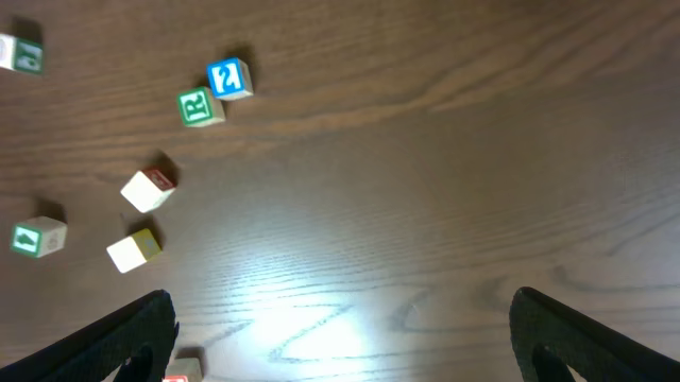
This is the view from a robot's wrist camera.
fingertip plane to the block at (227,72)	251 millimeters.
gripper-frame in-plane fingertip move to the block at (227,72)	99 millimeters to the left, then 39 millimeters up.
